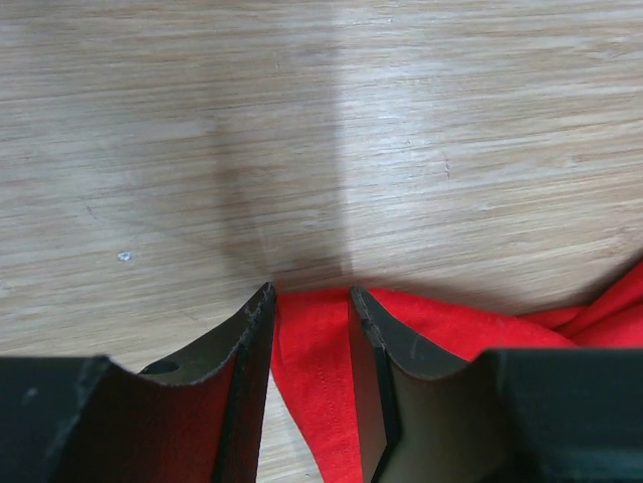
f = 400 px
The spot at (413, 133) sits 0.133 m from the camera.
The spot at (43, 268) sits 0.125 m from the camera.
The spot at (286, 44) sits 0.111 m from the camera.
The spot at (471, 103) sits 0.133 m from the camera.
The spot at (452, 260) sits 0.165 m from the camera.
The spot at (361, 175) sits 0.136 m from the camera.
